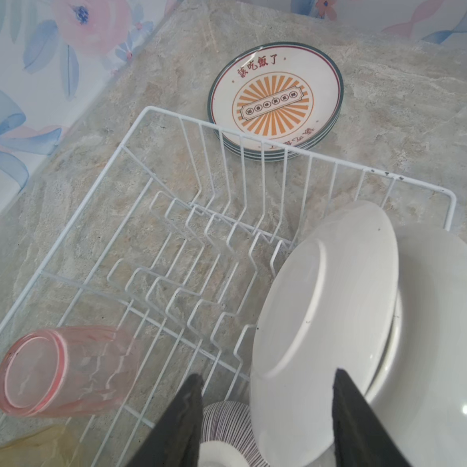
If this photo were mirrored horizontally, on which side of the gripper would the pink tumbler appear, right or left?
right
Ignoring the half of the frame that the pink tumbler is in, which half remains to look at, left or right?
right
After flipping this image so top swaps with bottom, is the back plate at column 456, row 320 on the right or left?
right
